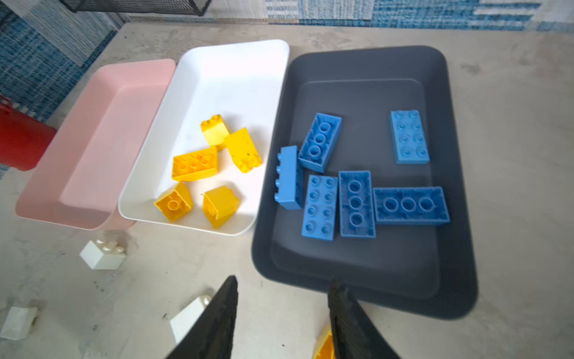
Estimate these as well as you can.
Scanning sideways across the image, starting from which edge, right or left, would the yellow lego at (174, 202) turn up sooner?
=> left
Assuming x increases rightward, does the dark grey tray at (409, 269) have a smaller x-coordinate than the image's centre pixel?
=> no
